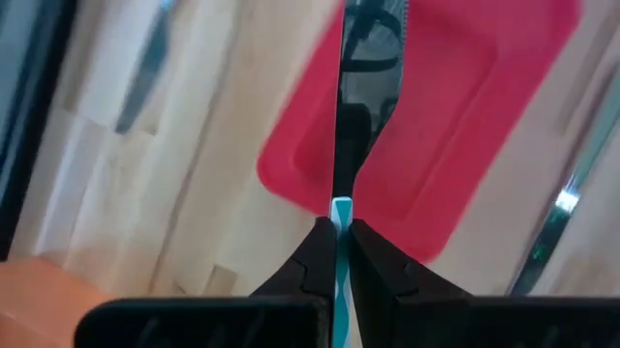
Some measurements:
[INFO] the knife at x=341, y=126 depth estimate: 9.3 cm
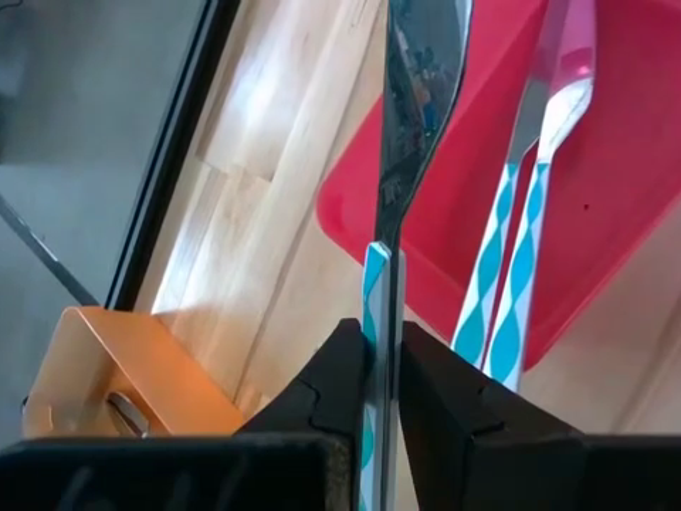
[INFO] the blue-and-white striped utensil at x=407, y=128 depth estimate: 8.5 cm
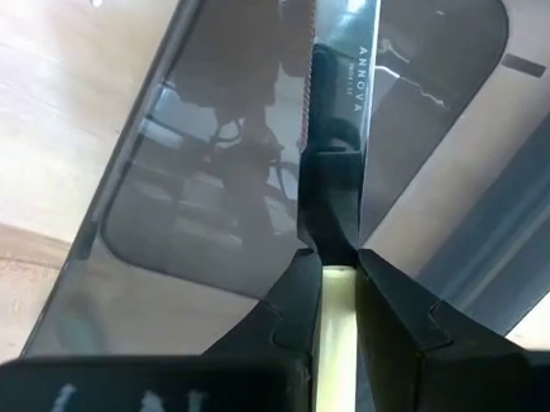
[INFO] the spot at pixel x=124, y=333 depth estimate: 21.9 cm
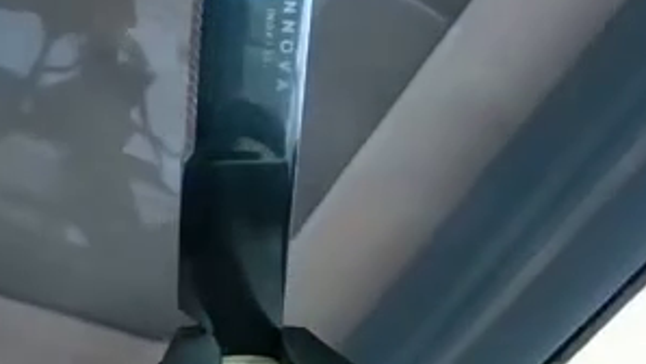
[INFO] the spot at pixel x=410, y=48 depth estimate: 20.5 cm
